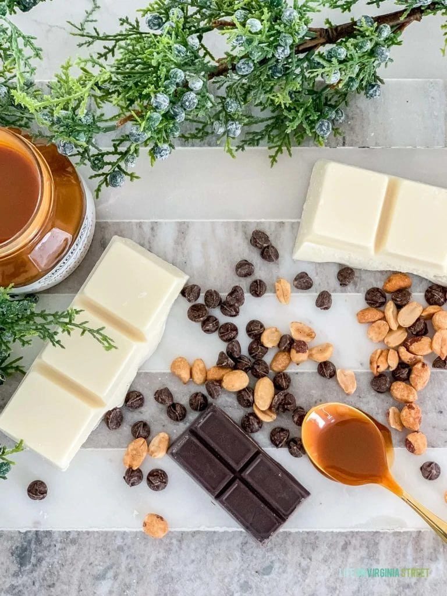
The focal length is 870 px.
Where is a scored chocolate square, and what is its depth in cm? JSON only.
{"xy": [238, 473], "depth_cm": 43.1}
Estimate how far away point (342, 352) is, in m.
0.447
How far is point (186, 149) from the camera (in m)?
0.450
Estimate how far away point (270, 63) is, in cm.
37.1
